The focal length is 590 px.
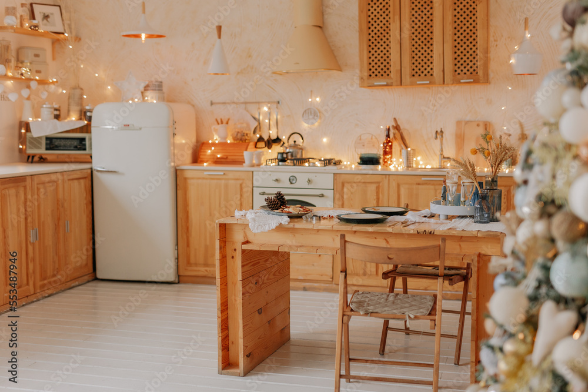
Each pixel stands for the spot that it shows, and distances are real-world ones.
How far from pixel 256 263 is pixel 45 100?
3.30 meters

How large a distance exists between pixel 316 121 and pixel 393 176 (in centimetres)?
101

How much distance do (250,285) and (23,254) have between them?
2023 mm

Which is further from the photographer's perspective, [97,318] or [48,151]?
[48,151]

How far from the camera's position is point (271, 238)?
288cm

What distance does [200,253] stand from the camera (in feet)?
15.7

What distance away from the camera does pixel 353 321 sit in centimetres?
381

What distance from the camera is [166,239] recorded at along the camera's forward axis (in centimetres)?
477

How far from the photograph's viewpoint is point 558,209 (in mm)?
1105

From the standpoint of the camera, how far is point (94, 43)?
5.45 metres

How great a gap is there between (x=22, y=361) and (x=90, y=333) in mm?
493

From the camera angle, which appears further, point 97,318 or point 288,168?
point 288,168

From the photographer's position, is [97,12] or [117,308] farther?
[97,12]

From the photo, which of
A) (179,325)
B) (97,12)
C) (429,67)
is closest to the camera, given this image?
(179,325)

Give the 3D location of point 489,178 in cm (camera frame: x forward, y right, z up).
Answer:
(276, 92, 8)

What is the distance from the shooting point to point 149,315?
3.93 meters

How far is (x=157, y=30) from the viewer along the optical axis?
5.31 meters

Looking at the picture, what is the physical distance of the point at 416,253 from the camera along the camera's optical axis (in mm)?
2373

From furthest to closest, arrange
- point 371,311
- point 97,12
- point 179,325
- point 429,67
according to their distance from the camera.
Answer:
point 97,12, point 429,67, point 179,325, point 371,311

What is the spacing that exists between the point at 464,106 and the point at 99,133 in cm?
295

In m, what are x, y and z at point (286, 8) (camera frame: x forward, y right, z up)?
(5.01, -0.06, 1.60)

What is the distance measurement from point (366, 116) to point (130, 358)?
109 inches

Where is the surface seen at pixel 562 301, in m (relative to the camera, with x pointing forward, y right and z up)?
(1.08, 0.49, -0.19)
